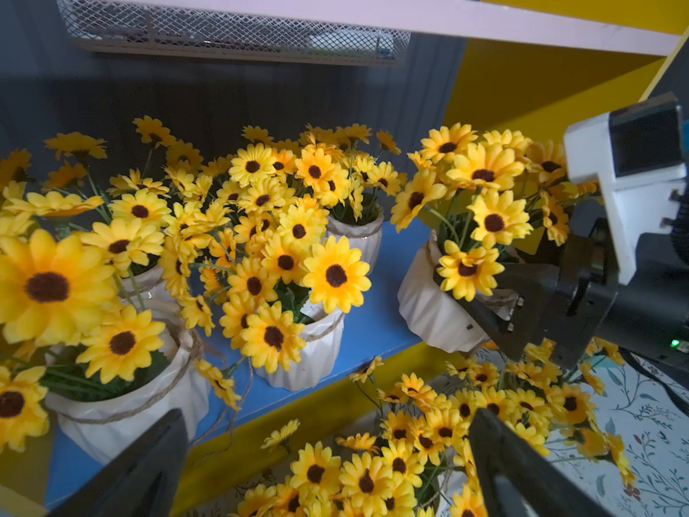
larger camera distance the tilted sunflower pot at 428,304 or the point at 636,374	the point at 636,374
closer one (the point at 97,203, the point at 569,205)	the point at 97,203
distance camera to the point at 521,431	260 mm
